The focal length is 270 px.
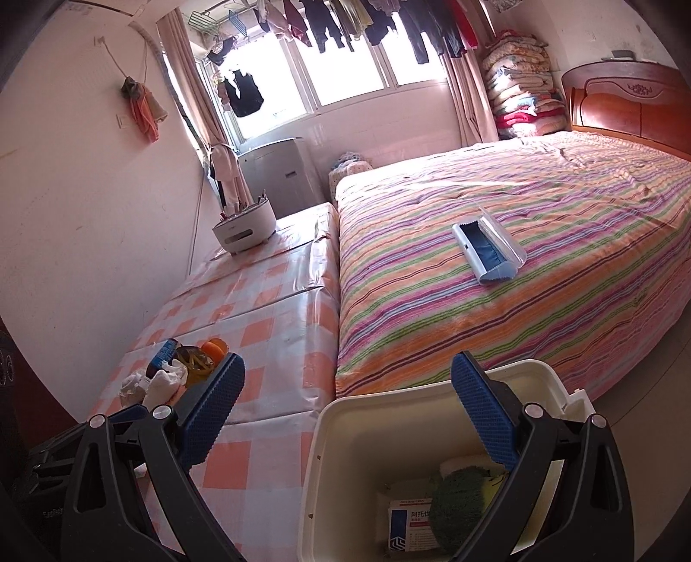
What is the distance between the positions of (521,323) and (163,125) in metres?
1.757

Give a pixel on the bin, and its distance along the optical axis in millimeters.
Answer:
(346, 433), 226 millimeters

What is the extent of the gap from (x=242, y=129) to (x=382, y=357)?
9.484 feet

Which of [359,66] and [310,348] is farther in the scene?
[359,66]

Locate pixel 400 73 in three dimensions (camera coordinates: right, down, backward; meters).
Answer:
(0.539, -2.122, -2.026)

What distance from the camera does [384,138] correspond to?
2359 millimetres

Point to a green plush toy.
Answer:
(457, 505)

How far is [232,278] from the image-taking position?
656 millimetres

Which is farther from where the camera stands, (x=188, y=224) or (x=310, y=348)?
(x=188, y=224)

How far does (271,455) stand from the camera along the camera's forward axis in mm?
203

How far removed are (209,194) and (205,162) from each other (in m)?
0.239

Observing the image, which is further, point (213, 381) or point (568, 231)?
point (568, 231)

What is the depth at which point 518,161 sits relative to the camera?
0.756 meters

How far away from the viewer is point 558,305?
246mm

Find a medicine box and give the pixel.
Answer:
(408,523)

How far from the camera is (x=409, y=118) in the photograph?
2255mm

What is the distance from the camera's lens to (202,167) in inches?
56.66

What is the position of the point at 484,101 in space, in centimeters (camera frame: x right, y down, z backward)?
(132.2, -175.1, -185.4)

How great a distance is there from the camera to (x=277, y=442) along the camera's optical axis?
215 millimetres

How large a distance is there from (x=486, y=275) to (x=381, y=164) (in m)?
2.511
